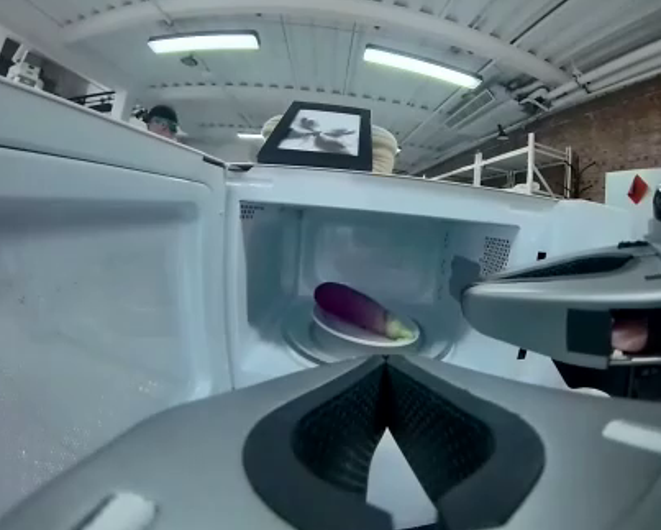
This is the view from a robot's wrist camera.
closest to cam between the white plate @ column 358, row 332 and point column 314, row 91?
the white plate @ column 358, row 332
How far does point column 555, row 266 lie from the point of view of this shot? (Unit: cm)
10.3 centimetres
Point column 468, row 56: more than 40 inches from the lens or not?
yes
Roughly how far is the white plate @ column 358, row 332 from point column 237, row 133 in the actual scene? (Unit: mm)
4772 millimetres
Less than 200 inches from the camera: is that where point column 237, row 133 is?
yes
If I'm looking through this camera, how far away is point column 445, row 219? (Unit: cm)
20.9 centimetres
